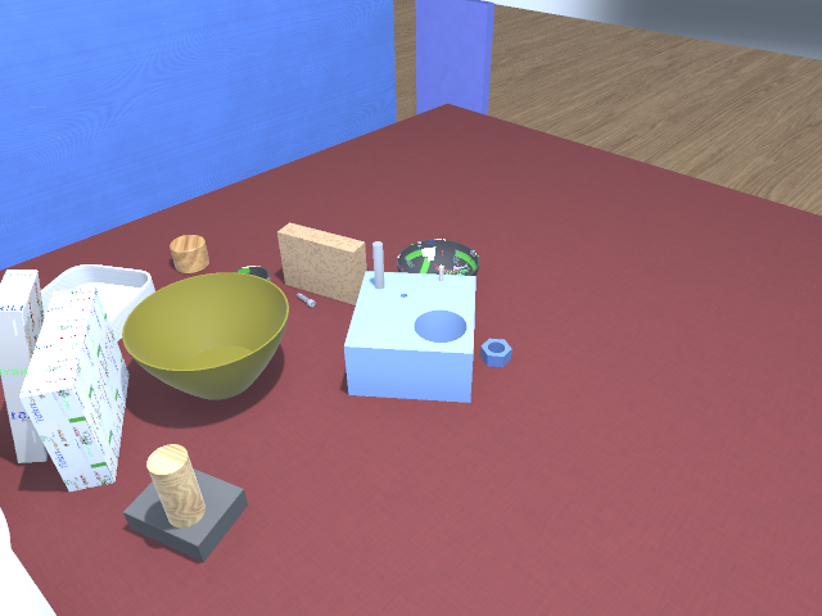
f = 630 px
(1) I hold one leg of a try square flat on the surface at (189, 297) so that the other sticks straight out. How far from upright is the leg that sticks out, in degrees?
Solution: 67
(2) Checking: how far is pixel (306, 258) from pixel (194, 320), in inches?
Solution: 5.3
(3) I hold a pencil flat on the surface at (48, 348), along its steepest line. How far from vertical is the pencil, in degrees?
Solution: 90
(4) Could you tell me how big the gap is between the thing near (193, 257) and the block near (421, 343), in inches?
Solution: 8.7
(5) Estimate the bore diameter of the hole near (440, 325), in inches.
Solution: 1.9
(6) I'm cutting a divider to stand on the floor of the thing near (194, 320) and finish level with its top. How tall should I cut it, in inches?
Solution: 2.5
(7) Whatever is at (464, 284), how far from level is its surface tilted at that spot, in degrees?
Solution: 0
